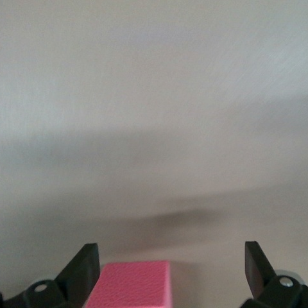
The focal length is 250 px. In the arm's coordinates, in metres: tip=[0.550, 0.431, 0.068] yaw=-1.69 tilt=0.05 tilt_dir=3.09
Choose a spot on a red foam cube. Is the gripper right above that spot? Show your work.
Red foam cube: at (132, 283)
Where the gripper would land: (177, 205)
Gap right in the image ≈ -0.038 m
Gap up in the image ≈ -0.057 m
Image right, in the arm's axes = (cos(yaw), sin(yaw)) = (cos(-1.69), sin(-1.69)) = (-0.119, -0.993)
Image up, in the arm's axes = (-sin(yaw), cos(yaw)) = (0.993, -0.119)
Move = gap right × image right + gap up × image up = -0.038 × (-0.119, -0.993) + (-0.057) × (0.993, -0.119) = (-0.052, 0.045) m
New position = tip + move = (0.550, 0.431) + (-0.052, 0.045) = (0.498, 0.476) m
Length of the move = √((-0.052)² + 0.045²) = 0.069 m
Lined up (within 0.02 m)? 0.069 ≥ 0.02, so no
